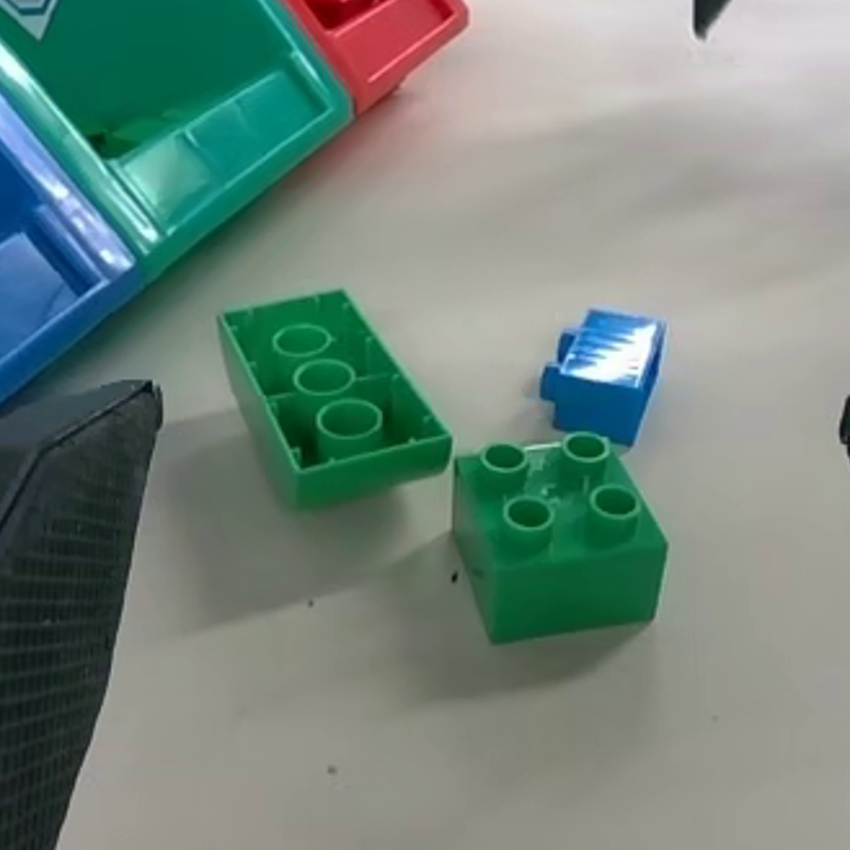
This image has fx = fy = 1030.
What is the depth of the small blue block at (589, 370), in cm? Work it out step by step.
Real size ~ 2.3 cm
Endpoints: (554, 362), (654, 385)
Size in the image = sqrt((654 - 554)**2 + (385 - 362)**2) = 103 px
Distance = focal length * real size / size in the image = 1030 * 2.3 / 103 = 23.0 cm
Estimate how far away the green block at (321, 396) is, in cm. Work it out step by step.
Real size ~ 3.3 cm
Endpoints: (252, 428), (396, 364)
Size in the image = sqrt((396 - 252)**2 + (428 - 364)**2) = 158 px
Distance = focal length * real size / size in the image = 1030 * 3.3 / 158 = 21.5 cm
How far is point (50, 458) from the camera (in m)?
0.076
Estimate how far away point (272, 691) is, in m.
0.175
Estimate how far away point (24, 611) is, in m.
0.069
